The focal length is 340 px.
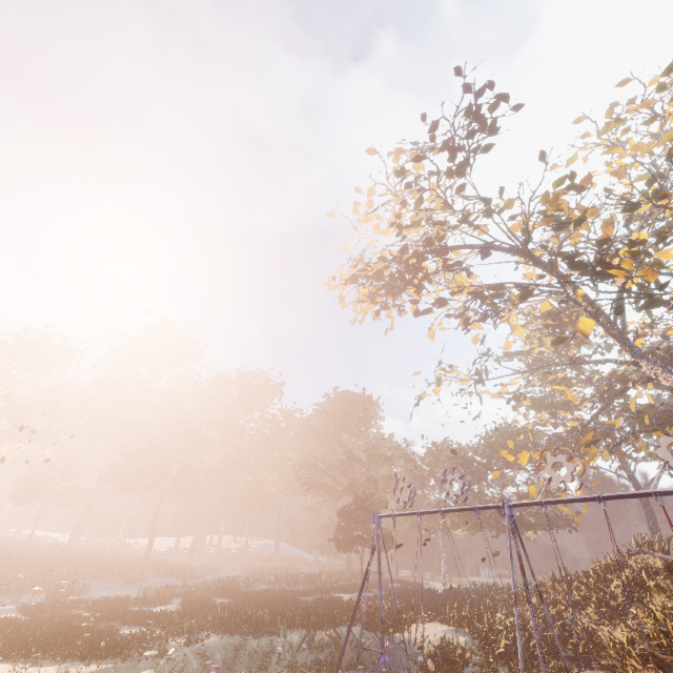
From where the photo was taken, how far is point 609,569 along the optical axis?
1931 centimetres

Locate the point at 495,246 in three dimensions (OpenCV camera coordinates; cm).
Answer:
(960, -542, 2028)

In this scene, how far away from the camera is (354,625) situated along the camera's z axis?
19.4 metres

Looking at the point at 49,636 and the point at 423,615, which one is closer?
the point at 49,636

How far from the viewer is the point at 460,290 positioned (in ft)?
72.6

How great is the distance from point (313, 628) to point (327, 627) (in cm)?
174

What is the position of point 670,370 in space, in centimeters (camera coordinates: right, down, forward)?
(1592, 163, 1605)

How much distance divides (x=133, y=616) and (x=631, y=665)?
24407 mm

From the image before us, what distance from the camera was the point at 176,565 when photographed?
1853 inches

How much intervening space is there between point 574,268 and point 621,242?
6693 mm

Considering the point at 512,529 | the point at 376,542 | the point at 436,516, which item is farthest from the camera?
the point at 436,516

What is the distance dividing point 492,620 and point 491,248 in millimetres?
21187

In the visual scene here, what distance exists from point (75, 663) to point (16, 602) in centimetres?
1923

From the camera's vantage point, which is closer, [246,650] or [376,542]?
[376,542]

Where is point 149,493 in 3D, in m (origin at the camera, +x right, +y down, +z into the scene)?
(-33.02, 27.81, 59.53)

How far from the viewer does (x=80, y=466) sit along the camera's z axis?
179 ft

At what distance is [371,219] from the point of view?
21422 millimetres

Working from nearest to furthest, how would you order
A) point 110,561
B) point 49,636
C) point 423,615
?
point 49,636, point 423,615, point 110,561

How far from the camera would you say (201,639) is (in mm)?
16000

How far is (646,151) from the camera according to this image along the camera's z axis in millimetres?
14180

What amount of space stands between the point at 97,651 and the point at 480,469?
42720mm

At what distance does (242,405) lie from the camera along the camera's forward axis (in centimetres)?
6706
